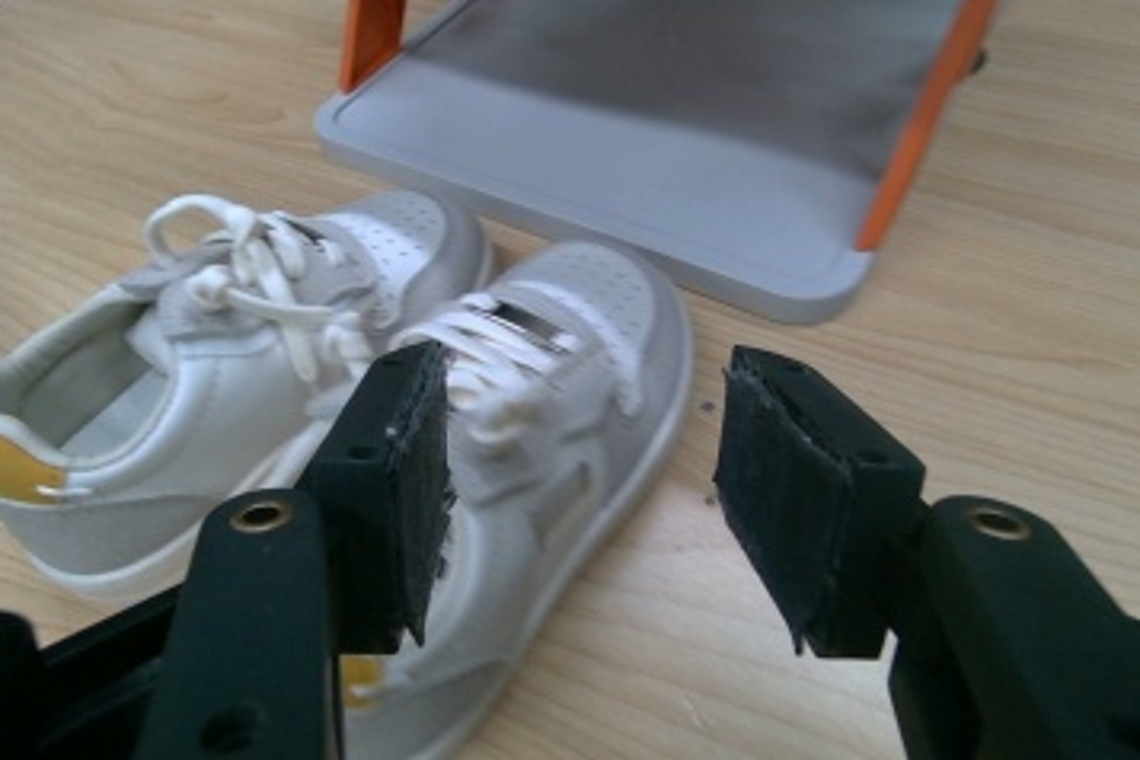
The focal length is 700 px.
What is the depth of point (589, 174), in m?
0.269
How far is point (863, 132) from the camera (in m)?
0.264
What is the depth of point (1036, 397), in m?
0.202
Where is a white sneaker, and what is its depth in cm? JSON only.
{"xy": [161, 407], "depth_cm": 16.2}
